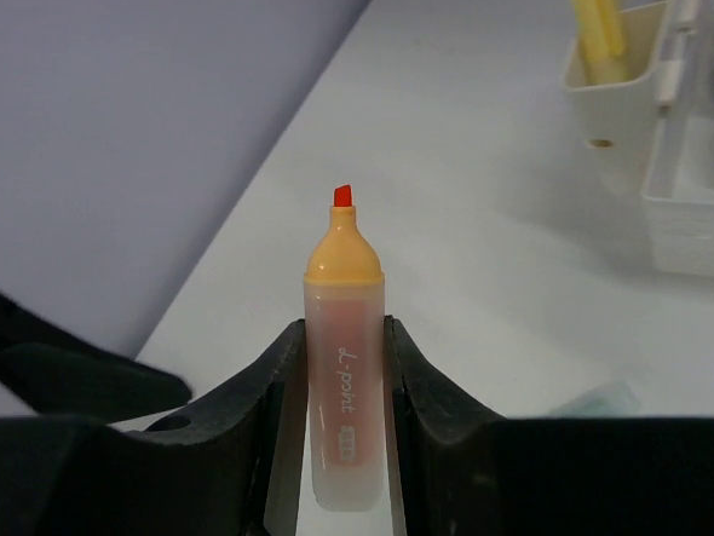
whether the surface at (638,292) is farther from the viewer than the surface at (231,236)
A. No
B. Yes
A
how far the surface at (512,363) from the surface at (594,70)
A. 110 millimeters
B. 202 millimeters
B
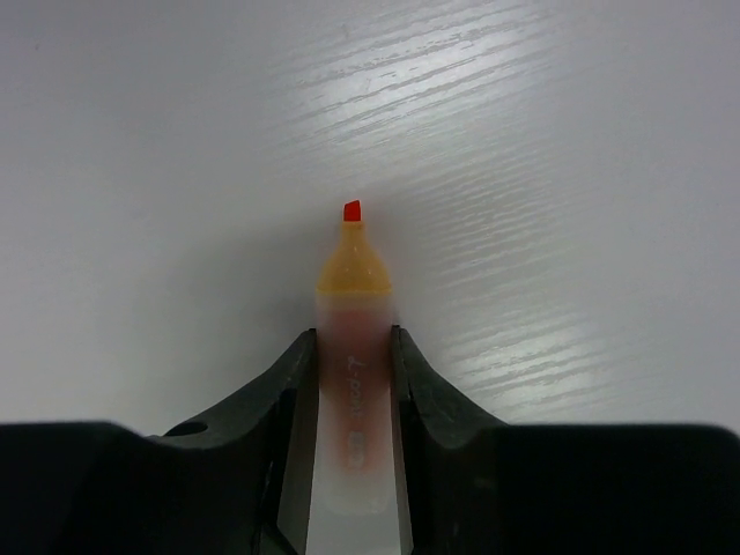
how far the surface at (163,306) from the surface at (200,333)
15 millimeters
